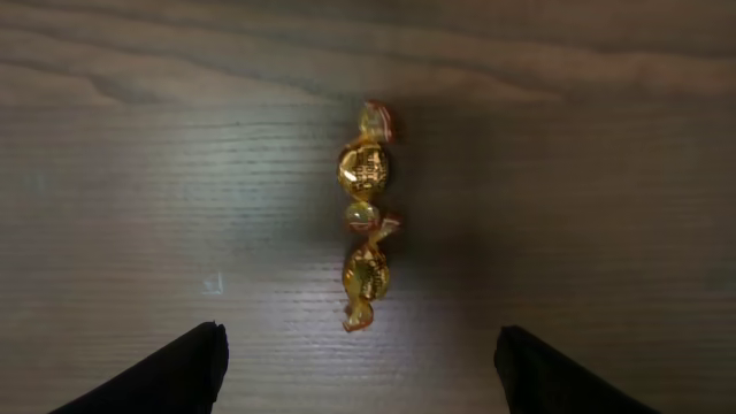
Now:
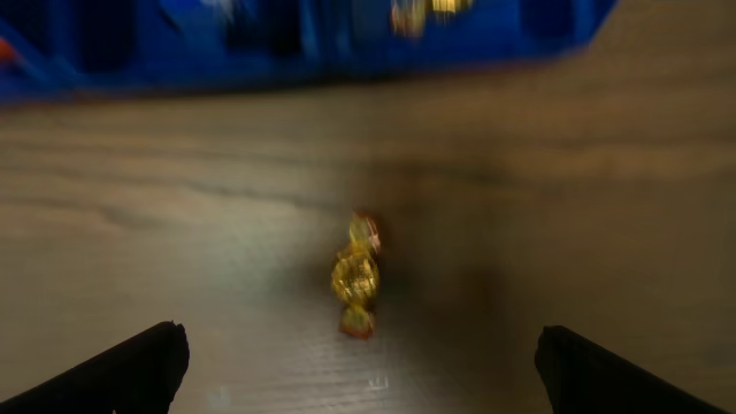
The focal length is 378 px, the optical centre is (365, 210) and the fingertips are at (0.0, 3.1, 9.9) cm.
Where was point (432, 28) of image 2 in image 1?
out of view
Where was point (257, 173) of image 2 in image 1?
[263, 51]
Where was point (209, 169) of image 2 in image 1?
[211, 43]
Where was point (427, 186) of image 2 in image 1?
[445, 82]
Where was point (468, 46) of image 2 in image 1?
out of view
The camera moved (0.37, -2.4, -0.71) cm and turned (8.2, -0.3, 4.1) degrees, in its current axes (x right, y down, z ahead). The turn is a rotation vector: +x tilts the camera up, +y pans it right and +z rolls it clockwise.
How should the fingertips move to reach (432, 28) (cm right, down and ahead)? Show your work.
Same point in image 1: out of view, so can't triangulate
Depth ≈ 16.5 cm
Right of the camera = (x − centre x) × depth ÷ focal length = (432 − 365) × 16.5 ÷ 378 = 2.9 cm
Down from the camera = (y − centre y) × depth ÷ focal length = (28 − 210) × 16.5 ÷ 378 = -7.9 cm
From the fingertips = (right, down, depth) − fingertips = (2.9, -7.9, 16.5) − (0.0, 3.1, 9.9) = (2.9, -11.0, 6.6) cm
Would the fingertips close on that exact spot? no
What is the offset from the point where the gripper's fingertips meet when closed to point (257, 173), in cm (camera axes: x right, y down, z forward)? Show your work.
Same point in image 1: (263, 51)
Lens distortion: small
With the camera's turn undone = (263, 51) rotated by (-8.2, 0.3, -4.1) degrees = (261, 119)
Shift in y = 119 − 173 = -54 px
Pixels from centre = 119 − 210 = -91 px
Depth = (focal length × move down − pixels from centre × move ahead) ÷ shift = (378 × (-2.4) − (-91) × (-0.71)) ÷ (-54) = (-907.2 − 64.61) ÷ (-54) = -971.81 ÷ (-54) = 18.0 cm
Right of the camera = (x − centre x) × depth ÷ focal length = (257 − 365) × 18.0 ÷ 378 = -5.1 cm
Down from the camera = (y − centre y) × depth ÷ focal length = (173 − 210) × 18.0 ÷ 378 = -1.8 cm
From the fingertips = (right, down, depth) − fingertips = (-5.1, -1.8, 18.0) − (0.0, 3.1, 9.9) = (-5.1, -4.9, 8.1) cm
Would the fingertips close on that exact spot? no
